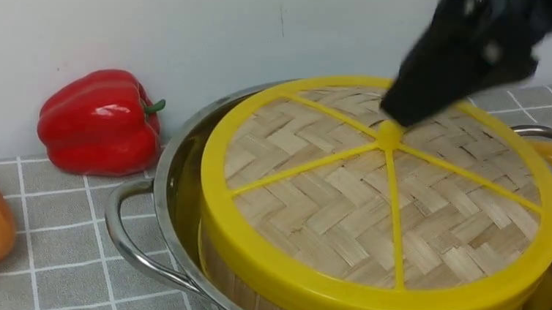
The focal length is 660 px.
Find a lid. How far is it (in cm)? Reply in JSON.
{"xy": [383, 224], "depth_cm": 35.7}
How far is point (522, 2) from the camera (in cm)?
28.9
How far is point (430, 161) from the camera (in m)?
0.393
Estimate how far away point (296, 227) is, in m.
0.355
